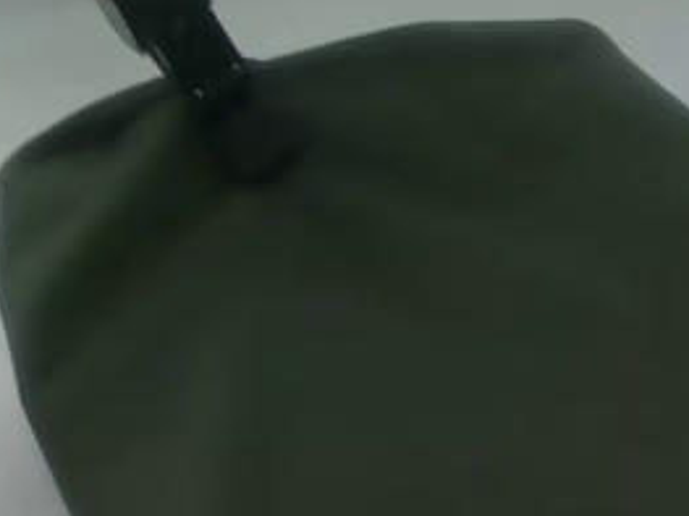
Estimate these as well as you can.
> Please estimate how far the spot at (433, 106) lies from the spot at (14, 43). I need it in cm. No need to be exact.
23 centimeters.
> If you measured from the camera, would the spot at (14, 43) or the spot at (582, 69) be closer?
The spot at (582, 69).
> Give an estimate of the distance between the spot at (582, 69) and the spot at (176, 176). I need it in cm. No need to be exact.
16 centimeters.
> Tell me the distance from the viewpoint to the spot at (176, 176). I need it in cm. No need to be exact.
54 centimeters.
